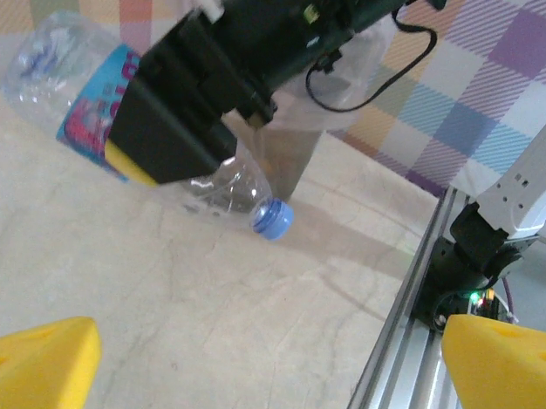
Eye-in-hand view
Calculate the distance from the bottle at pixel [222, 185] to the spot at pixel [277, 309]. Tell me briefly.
It's about 23.6 centimeters.
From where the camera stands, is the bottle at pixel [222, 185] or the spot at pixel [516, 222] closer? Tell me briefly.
Closer: the bottle at pixel [222, 185]
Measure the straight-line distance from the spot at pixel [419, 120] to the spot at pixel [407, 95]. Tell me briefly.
Best guess: 6.1 centimeters.
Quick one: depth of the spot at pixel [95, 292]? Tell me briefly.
The spot at pixel [95, 292] sits about 36.4 centimeters away.
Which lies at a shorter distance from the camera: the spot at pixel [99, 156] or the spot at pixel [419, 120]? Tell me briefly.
The spot at pixel [99, 156] is the nearer one.
